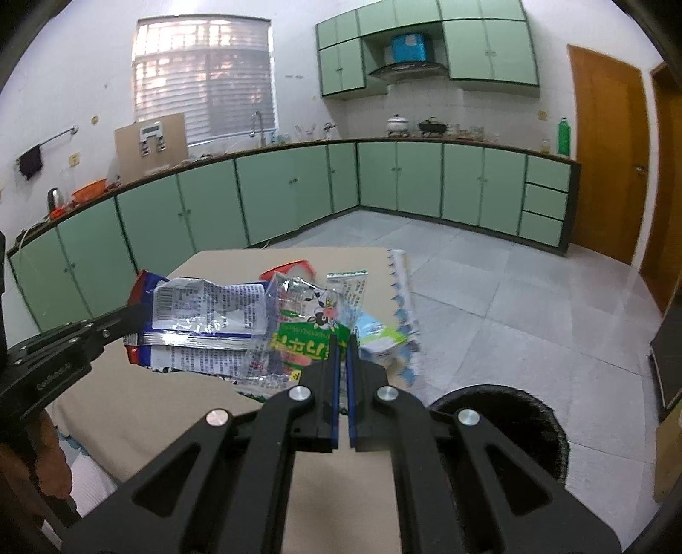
Query: Give me the range from the camera to pixel (500, 243).
Result: 180 cm
Query: Which of pixel (246, 251) and pixel (523, 144) is at the front, depth-wise?
Result: pixel (246, 251)
Query: I need the actual distance from pixel (246, 251) to pixel (523, 144), not the on-screen one.
Result: 252 cm
Query: I'd like the distance from the camera to pixel (321, 200).
Result: 232 cm
Query: What's the distance from my viewpoint to pixel (420, 108)?
Result: 225 cm
